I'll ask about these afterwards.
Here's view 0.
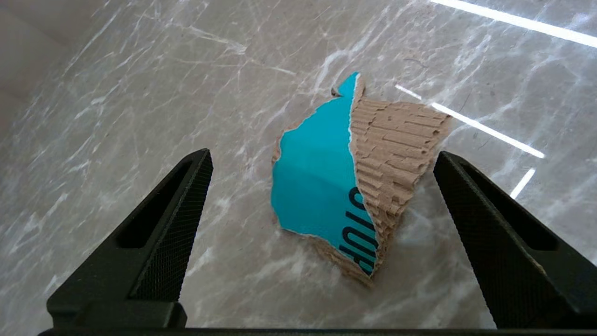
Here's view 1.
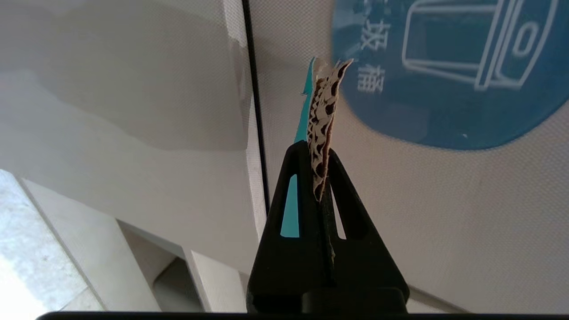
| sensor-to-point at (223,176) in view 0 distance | 22.3 cm |
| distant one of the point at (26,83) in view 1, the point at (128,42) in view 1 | The point at (26,83) in view 1 |
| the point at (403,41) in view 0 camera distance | 20.4 cm |
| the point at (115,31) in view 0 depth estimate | 36.5 cm |
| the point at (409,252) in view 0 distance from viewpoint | 15.5 cm |
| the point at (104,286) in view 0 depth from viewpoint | 6.8 cm |
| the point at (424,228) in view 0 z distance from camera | 15.6 cm |
